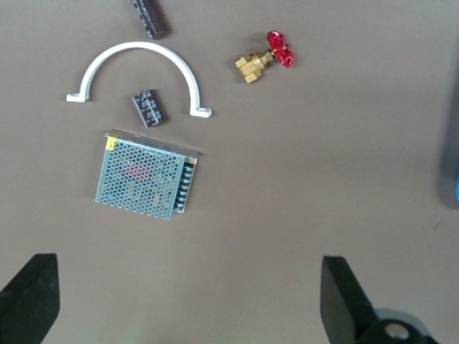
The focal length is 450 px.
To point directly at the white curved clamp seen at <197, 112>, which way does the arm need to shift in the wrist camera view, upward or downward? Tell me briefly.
Up, in the camera frame.
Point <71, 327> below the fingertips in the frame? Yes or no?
Yes.
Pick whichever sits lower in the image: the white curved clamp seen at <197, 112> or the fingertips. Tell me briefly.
The fingertips are lower in the image.
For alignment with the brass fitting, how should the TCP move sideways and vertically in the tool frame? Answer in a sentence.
Shift it 2 in right and 3 in up.
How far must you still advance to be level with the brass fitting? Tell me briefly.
The brass fitting: 17 in.
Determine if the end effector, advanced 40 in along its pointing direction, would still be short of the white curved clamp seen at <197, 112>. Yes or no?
No
